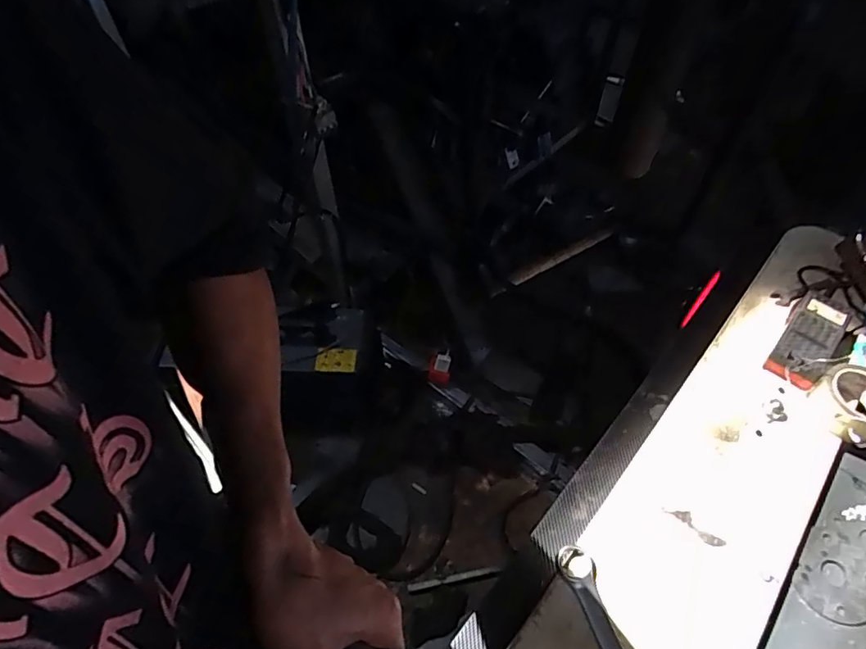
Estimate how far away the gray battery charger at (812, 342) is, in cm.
78.0
